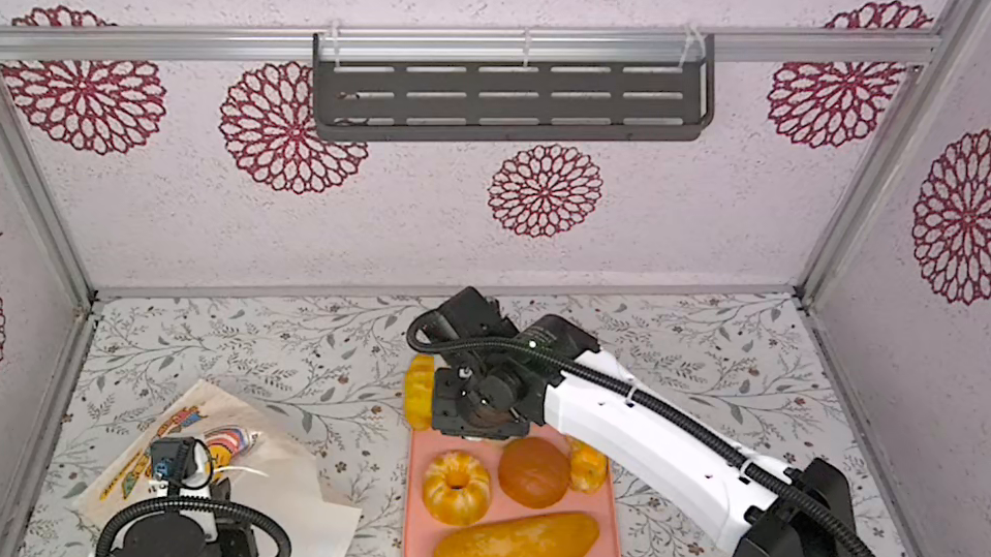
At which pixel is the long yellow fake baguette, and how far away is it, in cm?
(497, 553), 89.6 cm
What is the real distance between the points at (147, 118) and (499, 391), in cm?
69.5
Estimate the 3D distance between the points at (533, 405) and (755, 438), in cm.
58.5
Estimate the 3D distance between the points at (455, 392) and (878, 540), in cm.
60.3
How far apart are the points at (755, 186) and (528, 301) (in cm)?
37.3
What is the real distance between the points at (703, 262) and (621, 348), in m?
0.223
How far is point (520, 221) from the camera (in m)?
1.199
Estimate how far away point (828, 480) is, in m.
0.515
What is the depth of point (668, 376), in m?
1.139
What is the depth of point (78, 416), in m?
1.091
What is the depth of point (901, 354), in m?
1.095
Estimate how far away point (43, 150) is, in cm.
107.5
